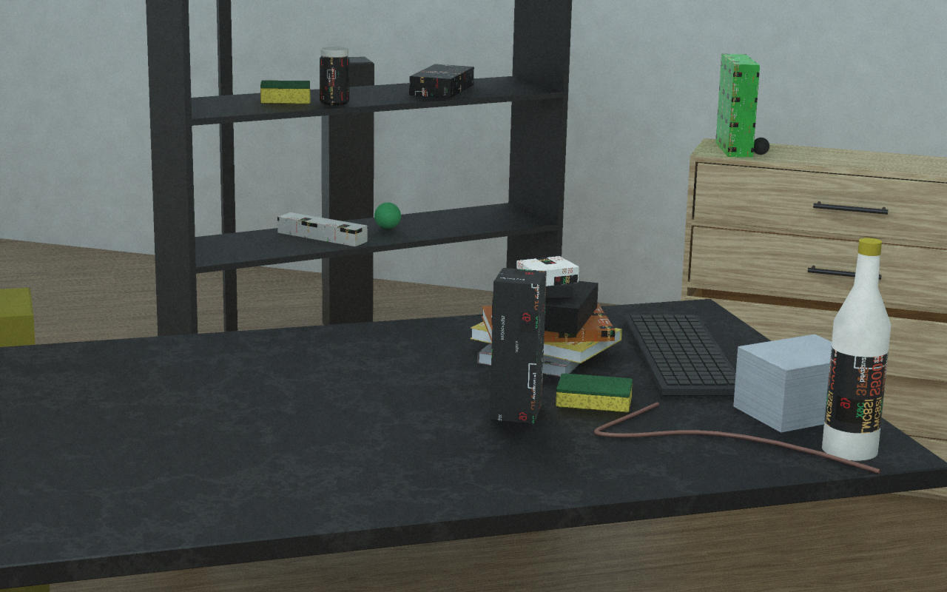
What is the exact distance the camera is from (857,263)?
2.169 m

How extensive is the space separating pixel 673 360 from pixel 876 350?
43.9 centimetres

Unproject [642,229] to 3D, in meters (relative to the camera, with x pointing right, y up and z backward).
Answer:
(0.528, 0.207, -5.053)

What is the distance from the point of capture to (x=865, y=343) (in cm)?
216.4

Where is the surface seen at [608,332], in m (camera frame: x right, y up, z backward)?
(0.213, -0.058, -2.556)

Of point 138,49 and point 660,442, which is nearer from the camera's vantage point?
point 660,442

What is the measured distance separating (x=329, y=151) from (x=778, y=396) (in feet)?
8.317

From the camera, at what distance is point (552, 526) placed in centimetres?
204.7

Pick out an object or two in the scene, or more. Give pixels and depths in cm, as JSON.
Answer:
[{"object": "box", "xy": [554, 268], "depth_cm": 254.9}]

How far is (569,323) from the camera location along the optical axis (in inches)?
99.45

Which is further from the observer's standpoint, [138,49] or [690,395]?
[138,49]

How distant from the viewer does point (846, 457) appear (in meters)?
2.215

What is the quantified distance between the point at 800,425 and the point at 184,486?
34.49 inches

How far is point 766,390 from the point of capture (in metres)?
2.322

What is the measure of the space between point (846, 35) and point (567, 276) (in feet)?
8.068

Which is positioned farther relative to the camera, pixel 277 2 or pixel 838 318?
pixel 277 2

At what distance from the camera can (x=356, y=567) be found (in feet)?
10.986

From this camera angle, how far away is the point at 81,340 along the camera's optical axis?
4683 mm
